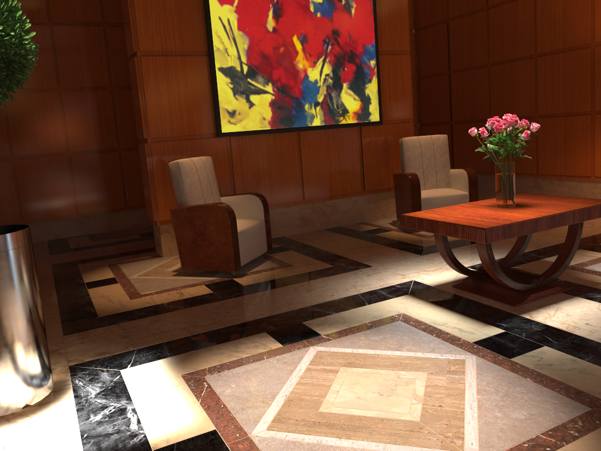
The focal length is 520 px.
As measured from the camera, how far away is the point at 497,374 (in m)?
2.28

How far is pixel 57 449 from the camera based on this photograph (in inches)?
77.8

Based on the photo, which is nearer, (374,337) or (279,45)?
(374,337)

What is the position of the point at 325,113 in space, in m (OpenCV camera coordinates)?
(0.27, -1.00, 5.69)

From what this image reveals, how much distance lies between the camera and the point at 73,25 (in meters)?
6.53

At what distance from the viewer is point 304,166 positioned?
570 cm

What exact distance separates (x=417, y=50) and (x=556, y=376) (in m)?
7.57

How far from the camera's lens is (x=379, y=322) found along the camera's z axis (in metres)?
2.99

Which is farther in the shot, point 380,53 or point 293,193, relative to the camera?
point 380,53

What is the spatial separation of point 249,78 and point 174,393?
11.8 ft

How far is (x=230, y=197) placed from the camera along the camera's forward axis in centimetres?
483

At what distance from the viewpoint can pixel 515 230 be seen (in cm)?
287

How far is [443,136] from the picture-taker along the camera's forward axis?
5.83 metres

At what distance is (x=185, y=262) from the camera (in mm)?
4365

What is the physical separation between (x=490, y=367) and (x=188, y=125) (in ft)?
12.1

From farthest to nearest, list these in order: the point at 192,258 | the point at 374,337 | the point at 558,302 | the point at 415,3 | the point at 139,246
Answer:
the point at 415,3, the point at 139,246, the point at 192,258, the point at 558,302, the point at 374,337

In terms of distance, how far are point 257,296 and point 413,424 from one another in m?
1.85

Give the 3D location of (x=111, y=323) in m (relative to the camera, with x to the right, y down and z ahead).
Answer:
(-1.22, 0.76, 3.34)

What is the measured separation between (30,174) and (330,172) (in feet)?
12.2

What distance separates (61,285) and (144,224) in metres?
2.81

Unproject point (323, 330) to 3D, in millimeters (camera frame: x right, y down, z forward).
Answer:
(131, 711, 2946)

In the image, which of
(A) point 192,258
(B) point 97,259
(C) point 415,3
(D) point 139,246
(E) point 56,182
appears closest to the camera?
(A) point 192,258
